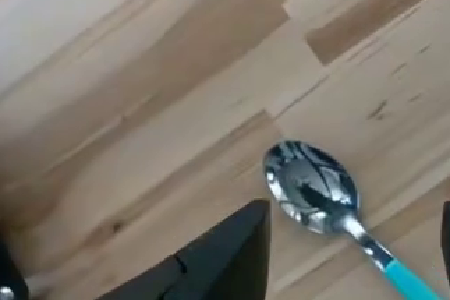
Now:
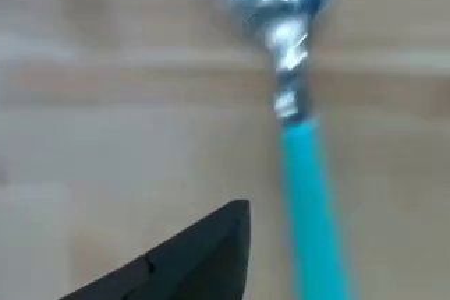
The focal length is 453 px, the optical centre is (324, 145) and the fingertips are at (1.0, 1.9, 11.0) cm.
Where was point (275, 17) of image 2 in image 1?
[338, 212]
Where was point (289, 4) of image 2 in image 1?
[341, 203]
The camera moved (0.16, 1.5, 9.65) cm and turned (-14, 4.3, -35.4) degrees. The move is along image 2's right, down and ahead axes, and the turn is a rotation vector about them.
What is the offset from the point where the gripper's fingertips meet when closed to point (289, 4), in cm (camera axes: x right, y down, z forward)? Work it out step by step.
In image 1: (341, 203)
Lens distortion: small
Without the rotation = (341, 203) rotated by (14, -4.3, 35.4) degrees = (306, 88)
Shift in y = 88 − 4 = 84 px
Pixels from centre = 88 − 145 = -57 px
Depth = (focal length × move down − pixels from centre × move ahead) / shift = (453 × 1.5 − (-57) × 9.65) / 84 = (679.5 − (-550.05)) / 84 = 1229.55 / 84 = 14.6 cm
Right of the camera = (x − centre x) × depth / focal length = (289 − 324) × 14.6 / 453 = -1.1 cm
Down from the camera = (y − centre y) × depth / focal length = (4 − 145) × 14.6 / 453 = -4.5 cm
Offset = (right, down, depth) − fingertips = (-1.1, -4.5, 14.6) − (1.0, 1.9, 11.0) = (-2.1, -6.4, 3.6) cm
Would the fingertips close on that exact spot? no
